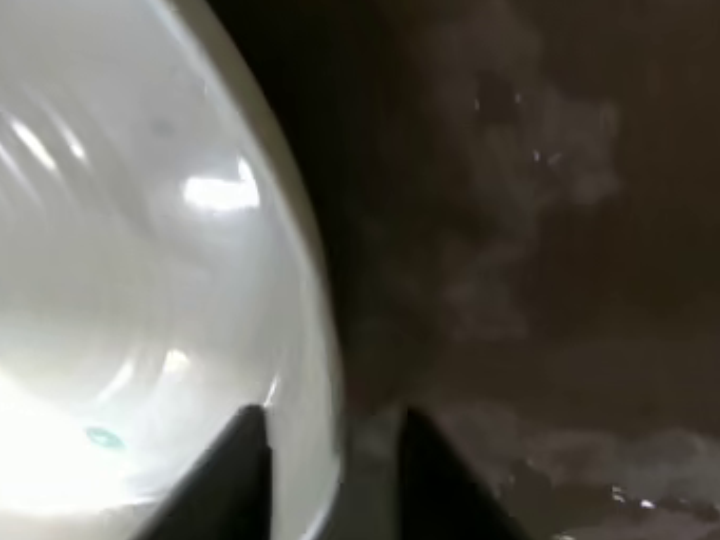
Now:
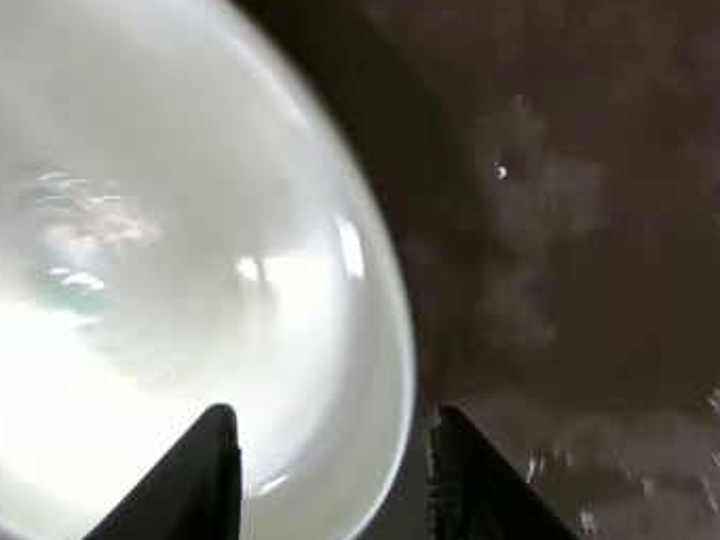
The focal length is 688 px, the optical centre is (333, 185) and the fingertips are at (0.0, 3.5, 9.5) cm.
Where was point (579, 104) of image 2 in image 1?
[593, 11]
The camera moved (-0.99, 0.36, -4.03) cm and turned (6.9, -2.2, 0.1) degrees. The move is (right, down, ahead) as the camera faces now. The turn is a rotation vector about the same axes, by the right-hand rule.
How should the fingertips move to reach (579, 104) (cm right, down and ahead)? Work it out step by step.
In image 1: (593, 11)
Lens distortion: small
Without the rotation = (593, 11) rotated by (-6.9, 2.2, -0.1) degrees = (617, 95)
Disparity in x = 617 - 579 = 38 px
Pixels from centre = 617 - 333 = 284 px
Depth = (focal length × move right - pixels from centre × move ahead) / disparity = (688 × (-0.99) - 284 × (-4.03)) / 38 = (-681.12 - (-1144.52)) / 38 = 463.4 / 38 = 12.2 cm
Right of the camera = (x - centre x) × depth / focal length = (579 - 333) × 12.2 / 688 = 4.4 cm
Down from the camera = (y - centre y) × depth / focal length = (104 - 185) × 12.2 / 688 = -1.4 cm
From the fingertips = (right, down, depth) - fingertips = (4.4, -1.4, 12.2) - (0.0, 3.5, 9.5) = (4.4, -4.9, 2.7) cm
Is that point where the fingertips would close? no
